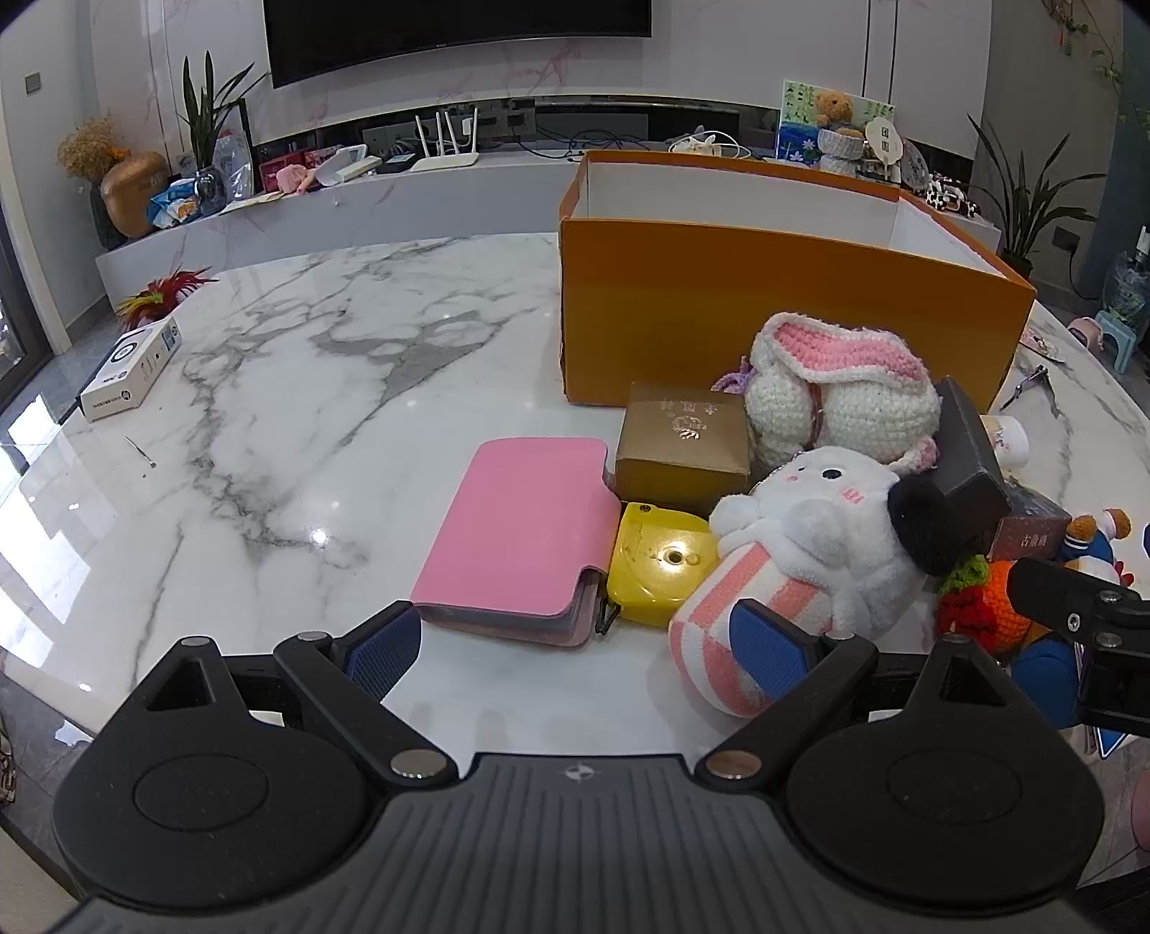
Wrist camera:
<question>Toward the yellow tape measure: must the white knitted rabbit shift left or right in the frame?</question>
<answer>left</answer>
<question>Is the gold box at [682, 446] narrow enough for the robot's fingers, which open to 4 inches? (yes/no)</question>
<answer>yes</answer>
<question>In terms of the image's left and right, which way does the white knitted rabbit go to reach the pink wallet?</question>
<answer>left</answer>
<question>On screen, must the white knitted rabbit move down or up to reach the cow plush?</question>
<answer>down</answer>
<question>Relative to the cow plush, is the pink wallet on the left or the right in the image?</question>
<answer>left</answer>
